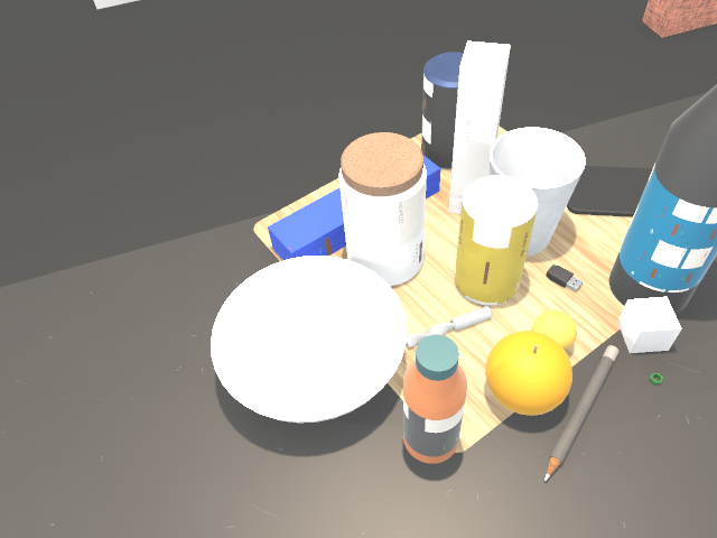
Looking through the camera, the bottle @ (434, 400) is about 0.45 m away.
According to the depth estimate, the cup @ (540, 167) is 0.65 m from the camera.
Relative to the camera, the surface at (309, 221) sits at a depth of 0.67 m.
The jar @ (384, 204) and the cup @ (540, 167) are 0.20 m apart.
